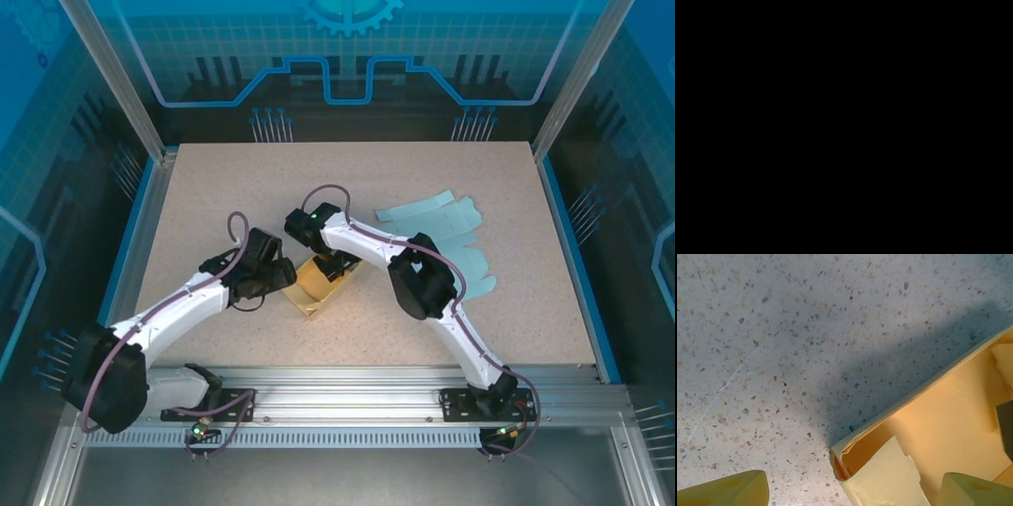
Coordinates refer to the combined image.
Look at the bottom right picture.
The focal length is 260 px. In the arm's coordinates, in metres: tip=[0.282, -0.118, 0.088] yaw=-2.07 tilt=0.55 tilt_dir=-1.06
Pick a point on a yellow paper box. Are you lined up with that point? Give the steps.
Yellow paper box: pixel (952, 422)
Where the gripper would land: (817, 439)
Offset right in the picture ≈ 0.100 m
Offset up in the picture ≈ 0.008 m
Picture right, in the arm's axes = (cos(yaw), sin(yaw)) = (cos(-2.07), sin(-2.07)) = (-0.479, -0.878)
Picture up, in the arm's axes = (-sin(yaw), cos(yaw)) = (0.878, -0.479)
Move = offset right × picture right + offset up × picture up = 0.100 × (-0.479, -0.878) + 0.008 × (0.878, -0.479) = (-0.041, -0.092) m
Goal = tip + move = (0.282, -0.118) + (-0.041, -0.092) = (0.241, -0.210) m
Distance to move = √((-0.041)² + (-0.092)²) = 0.101 m
Lined up (within 0.02 m)? 0.101 ≥ 0.02, so no
